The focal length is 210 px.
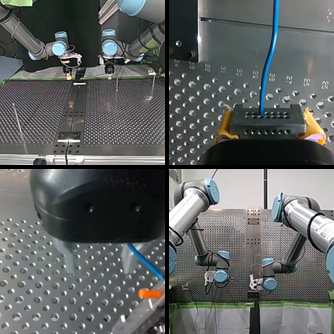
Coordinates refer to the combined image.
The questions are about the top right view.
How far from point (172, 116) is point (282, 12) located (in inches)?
7.88

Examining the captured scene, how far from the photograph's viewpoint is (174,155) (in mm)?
310

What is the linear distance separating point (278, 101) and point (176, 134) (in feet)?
0.512

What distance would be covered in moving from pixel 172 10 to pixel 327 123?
221 mm

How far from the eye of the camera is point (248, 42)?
234mm

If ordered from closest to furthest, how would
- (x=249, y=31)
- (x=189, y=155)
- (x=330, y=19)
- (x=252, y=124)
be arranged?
(x=252, y=124)
(x=330, y=19)
(x=249, y=31)
(x=189, y=155)

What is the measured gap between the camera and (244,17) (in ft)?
0.744

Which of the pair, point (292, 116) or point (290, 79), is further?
point (290, 79)

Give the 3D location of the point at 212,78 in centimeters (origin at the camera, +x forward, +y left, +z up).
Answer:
(25.8, 4.9, 0.5)

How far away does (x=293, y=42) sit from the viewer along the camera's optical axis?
0.727 feet

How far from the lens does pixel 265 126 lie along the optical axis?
0.108m

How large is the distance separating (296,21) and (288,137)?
0.473 ft

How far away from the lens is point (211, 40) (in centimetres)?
24.4

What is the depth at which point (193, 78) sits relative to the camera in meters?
0.265

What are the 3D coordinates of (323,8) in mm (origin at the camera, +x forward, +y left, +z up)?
(205, -72, 74)

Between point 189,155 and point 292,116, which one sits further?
point 189,155

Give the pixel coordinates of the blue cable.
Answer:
(268,65)

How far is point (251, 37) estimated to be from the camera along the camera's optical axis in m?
0.231
